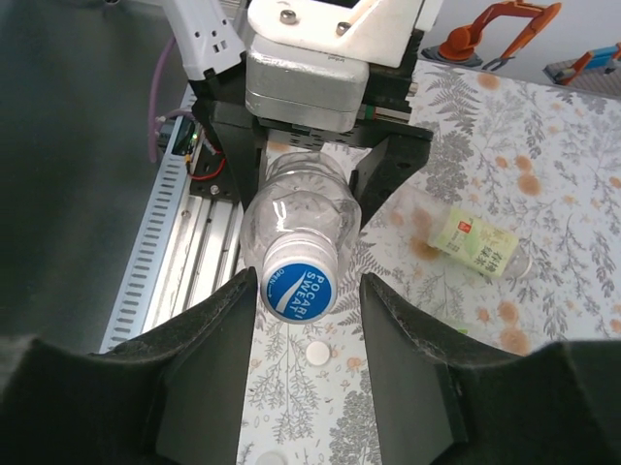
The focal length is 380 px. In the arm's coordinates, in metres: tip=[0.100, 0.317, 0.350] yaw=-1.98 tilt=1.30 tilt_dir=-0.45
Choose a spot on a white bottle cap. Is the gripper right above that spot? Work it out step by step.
White bottle cap: at (301, 266)
Spot straight below the gripper: (307, 279)
Offset right in the picture ≈ -0.004 m
Offset up in the picture ≈ 0.002 m
Picture right, in the arm's axes = (cos(yaw), sin(yaw)) = (cos(-1.98), sin(-1.98)) = (-0.398, -0.917)
Picture up, in the arm's axes = (-sin(yaw), cos(yaw)) = (0.917, -0.398)
Move = offset right × picture right + offset up × picture up = -0.004 × (-0.398, -0.917) + 0.002 × (0.917, -0.398) = (0.003, 0.003) m
Goal = tip + move = (0.100, 0.317) + (0.003, 0.003) = (0.103, 0.320) m
Distance to move = √(0.003² + 0.003²) = 0.004 m
Lined up (within 0.02 m)? 0.004 < 0.02, so yes
